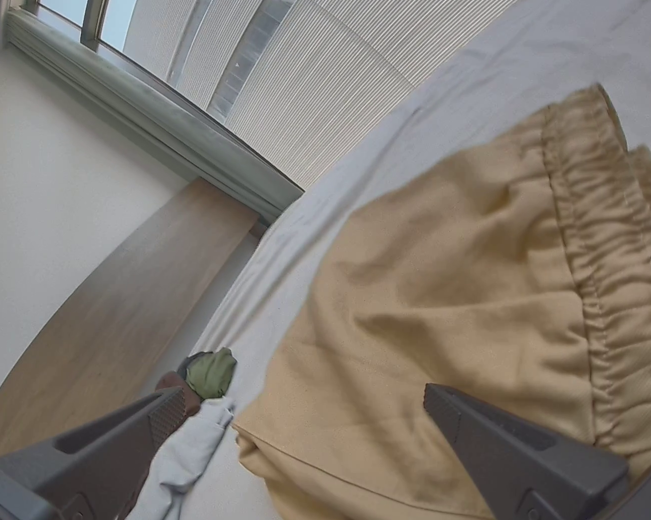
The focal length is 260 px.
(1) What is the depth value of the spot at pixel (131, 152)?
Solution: 108 cm
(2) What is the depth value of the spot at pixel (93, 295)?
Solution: 70 cm
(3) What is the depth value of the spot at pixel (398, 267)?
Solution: 14 cm
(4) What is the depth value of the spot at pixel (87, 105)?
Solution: 96 cm
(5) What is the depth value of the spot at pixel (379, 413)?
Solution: 10 cm
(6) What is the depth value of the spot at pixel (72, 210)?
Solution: 79 cm
